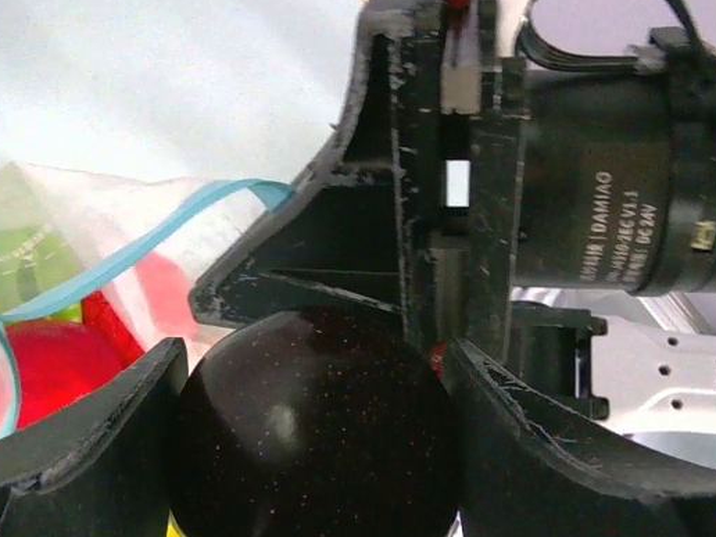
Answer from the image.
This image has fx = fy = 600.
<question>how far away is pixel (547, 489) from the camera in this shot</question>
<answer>8.6 cm</answer>
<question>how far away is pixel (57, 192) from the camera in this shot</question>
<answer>37.0 cm</answer>
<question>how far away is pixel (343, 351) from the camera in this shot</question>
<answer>11.6 cm</answer>
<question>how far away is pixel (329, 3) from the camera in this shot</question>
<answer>53.0 cm</answer>
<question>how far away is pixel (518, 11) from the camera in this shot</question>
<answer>11.8 cm</answer>
